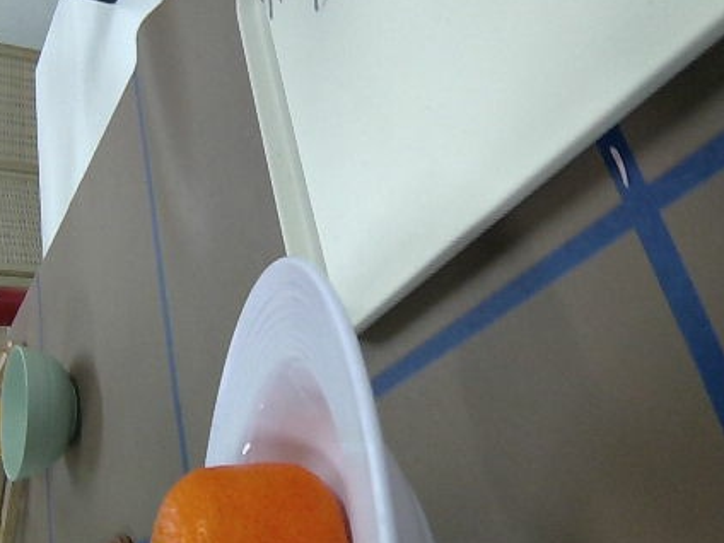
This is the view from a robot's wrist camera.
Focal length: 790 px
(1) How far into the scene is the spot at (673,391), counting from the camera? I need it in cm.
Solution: 24.6
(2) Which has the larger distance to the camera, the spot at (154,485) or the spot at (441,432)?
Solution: spot at (154,485)
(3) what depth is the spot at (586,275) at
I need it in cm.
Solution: 27.6
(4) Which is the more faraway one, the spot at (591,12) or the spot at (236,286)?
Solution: spot at (236,286)
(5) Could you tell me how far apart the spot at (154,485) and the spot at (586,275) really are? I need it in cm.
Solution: 43.9
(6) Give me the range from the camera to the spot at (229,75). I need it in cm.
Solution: 53.3
